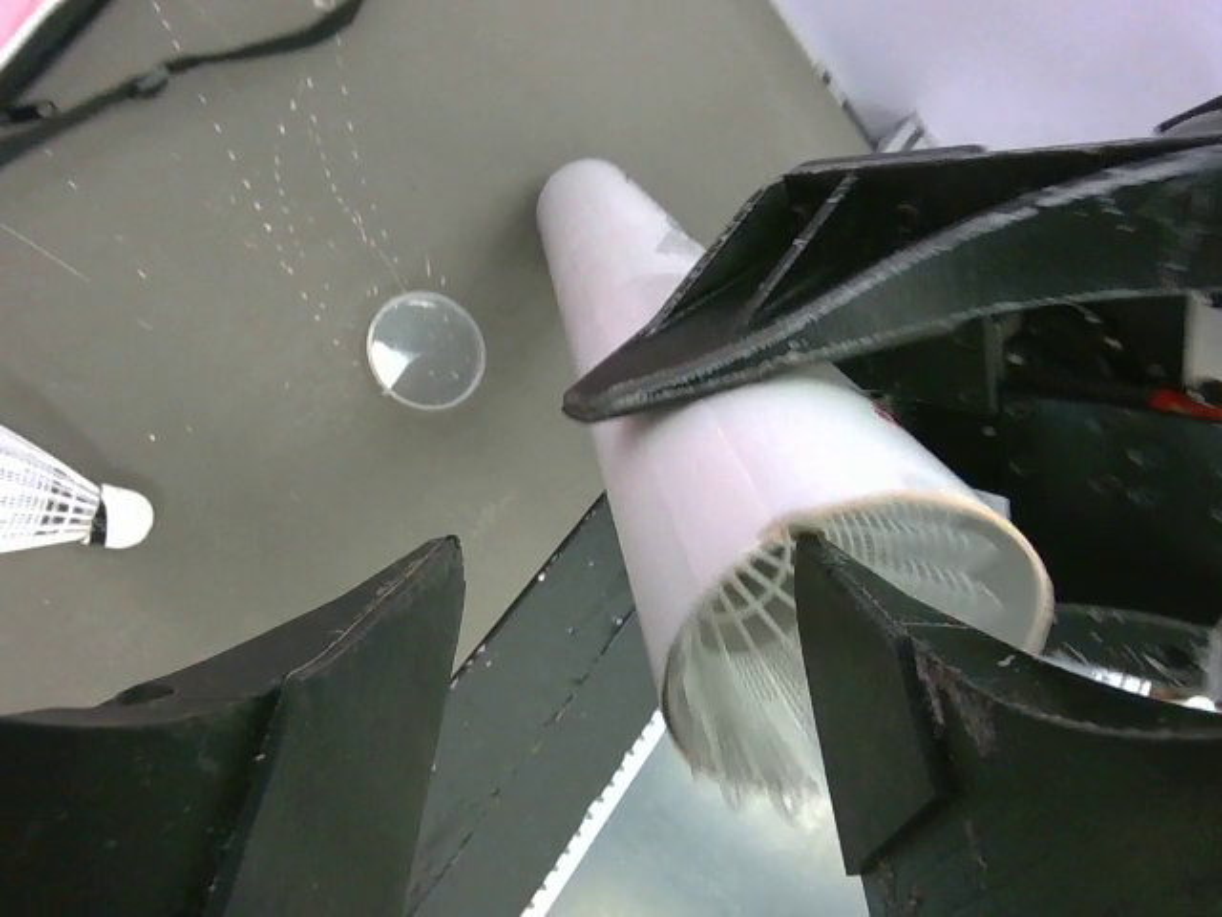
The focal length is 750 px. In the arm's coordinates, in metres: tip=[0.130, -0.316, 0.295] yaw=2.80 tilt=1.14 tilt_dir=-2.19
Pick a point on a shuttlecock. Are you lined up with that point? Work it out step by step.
Shuttlecock: pixel (52, 505)
Where the gripper would land if it went straight down: (625, 555)
Error right in the picture ≈ -0.127 m
Error up in the picture ≈ 0.028 m
Picture right, in the arm's axes = (cos(yaw), sin(yaw)) = (cos(2.80), sin(2.80)) = (-0.942, 0.335)
Picture up, in the arm's axes = (-sin(yaw), cos(yaw)) = (-0.335, -0.942)
Move = error right × picture right + error up × picture up = -0.127 × (-0.942, 0.335) + 0.028 × (-0.335, -0.942) = (0.110, -0.069) m
Target = tip + move = (0.130, -0.316) + (0.110, -0.069) = (0.240, -0.385) m
Length of the move = √(0.110² + (-0.069)²) = 0.130 m
Lined up (within 0.02 m)? 0.130 ≥ 0.02, so no
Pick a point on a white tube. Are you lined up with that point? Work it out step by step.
White tube: pixel (715, 478)
Where the gripper would land if it went straight down: (625, 555)
Error right in the picture ≈ 0.000 m
Error up in the picture ≈ 0.012 m
Picture right, in the arm's axes = (cos(yaw), sin(yaw)) = (cos(2.80), sin(2.80)) = (-0.942, 0.335)
Picture up, in the arm's axes = (-sin(yaw), cos(yaw)) = (-0.335, -0.942)
Move = error right × picture right + error up × picture up = 0.000 × (-0.942, 0.335) + 0.012 × (-0.335, -0.942) = (-0.004, -0.011) m
Target = tip + move = (0.130, -0.316) + (-0.004, -0.011) = (0.126, -0.327) m
Length of the move = √((-0.004)² + (-0.011)²) = 0.012 m
Lined up (within 0.02 m)? 0.012 < 0.02, so yes
